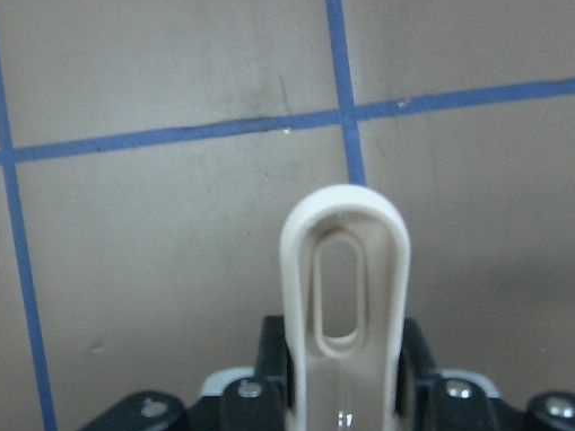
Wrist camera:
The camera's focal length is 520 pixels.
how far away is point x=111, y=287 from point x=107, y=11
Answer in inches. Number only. 7.3
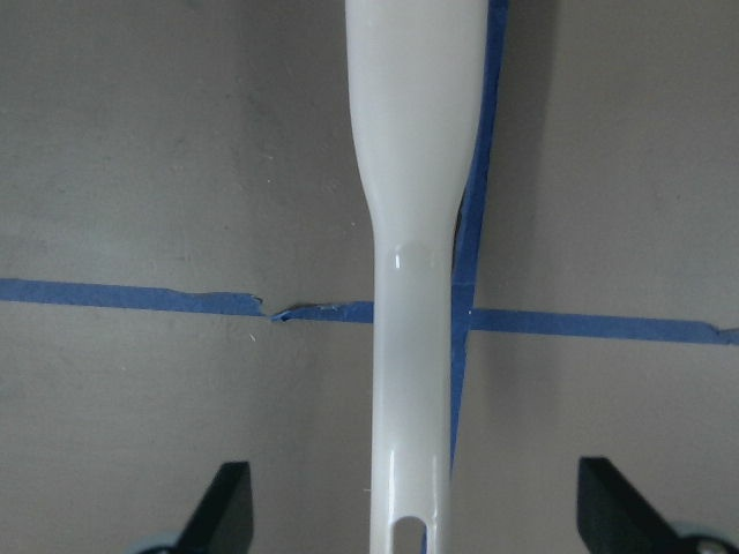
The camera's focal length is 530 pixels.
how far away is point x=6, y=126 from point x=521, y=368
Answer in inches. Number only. 9.0
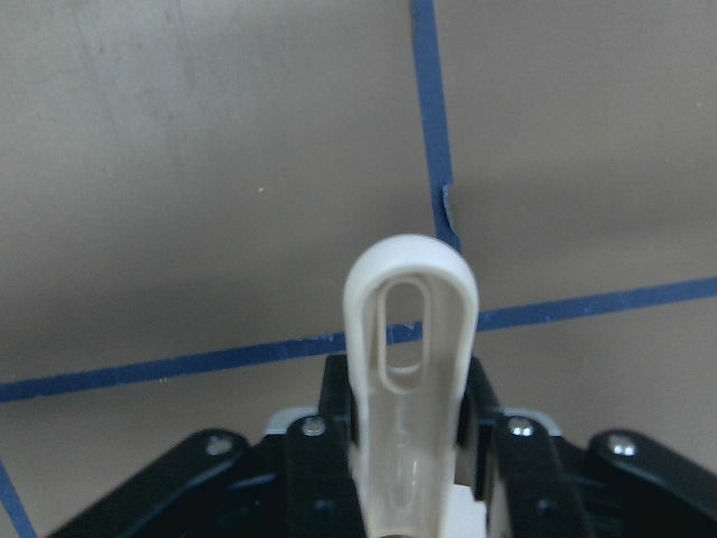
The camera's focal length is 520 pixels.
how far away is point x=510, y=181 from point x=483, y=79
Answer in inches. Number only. 1.7
